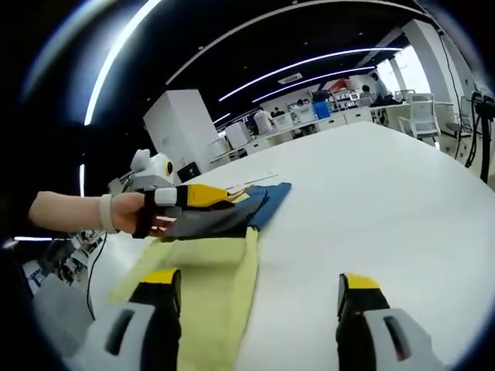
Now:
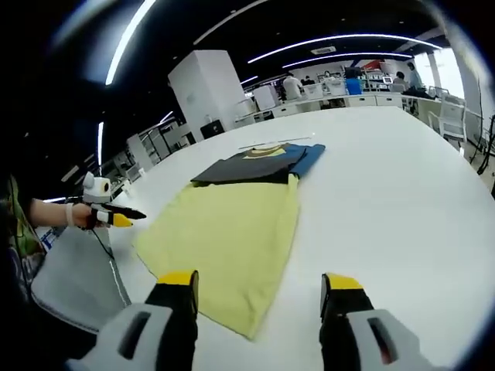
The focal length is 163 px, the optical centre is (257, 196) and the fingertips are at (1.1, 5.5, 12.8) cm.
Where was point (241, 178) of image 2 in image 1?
[203, 232]
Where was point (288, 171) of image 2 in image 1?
[247, 224]
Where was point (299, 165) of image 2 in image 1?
[259, 214]
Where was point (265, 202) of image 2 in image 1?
[225, 259]
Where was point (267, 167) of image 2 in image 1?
[228, 218]
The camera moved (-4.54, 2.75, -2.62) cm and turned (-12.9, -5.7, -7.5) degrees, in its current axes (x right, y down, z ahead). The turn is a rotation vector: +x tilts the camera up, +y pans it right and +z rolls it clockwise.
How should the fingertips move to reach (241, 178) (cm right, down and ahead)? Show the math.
Same point in image 1: (203, 232)
Lens distortion: too large to triangulate
Depth by eye: about 33.8 cm
Right of the camera: about -3.2 cm
Down from the camera: about -3.9 cm
From the fingertips = (right, down, depth) - fingertips = (-3.2, -3.9, 33.8) - (1.1, 5.5, 12.8) = (-4.3, -9.4, 21.0) cm
Is that point where the fingertips would close? no
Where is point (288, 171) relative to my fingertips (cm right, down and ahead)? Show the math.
Same point in image 1: (247, 224)
Lens distortion: small
Without the rotation = (247, 224) rotated by (12.9, 5.7, 7.5) degrees = (262, 187)
Shift in x = 262 - 288 = -26 px
Pixels from centre = 262 - 257 = 5 px
Depth = (focal length * move right - pixels from centre * move ahead) / shift = (163 * (-4.54) - 5 * (-2.62)) / (-26) = (-740.02 - (-13.1)) / (-26) = -726.92 / (-26) = 28.0 cm
Right of the camera: about 5.6 cm
Down from the camera: about -4.5 cm
From the fingertips = (right, down, depth) - fingertips = (5.6, -4.5, 28.0) - (1.1, 5.5, 12.8) = (4.5, -10.0, 15.2) cm
Is that point where the fingertips would close? no
